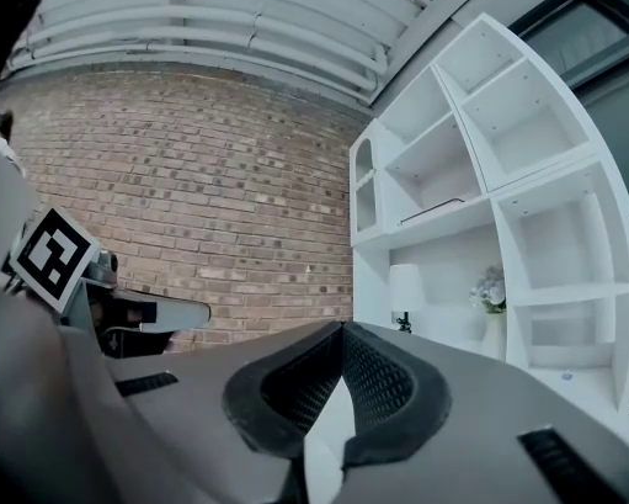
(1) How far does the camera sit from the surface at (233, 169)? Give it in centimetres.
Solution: About 97.3 cm
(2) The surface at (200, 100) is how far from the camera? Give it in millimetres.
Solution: About 945 mm
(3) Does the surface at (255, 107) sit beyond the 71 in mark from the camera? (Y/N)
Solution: N
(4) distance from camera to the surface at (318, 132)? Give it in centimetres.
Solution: About 120.0 cm
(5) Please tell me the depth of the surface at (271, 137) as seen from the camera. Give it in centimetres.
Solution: About 107.5 cm
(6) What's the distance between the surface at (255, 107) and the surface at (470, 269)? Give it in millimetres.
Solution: About 1569 mm
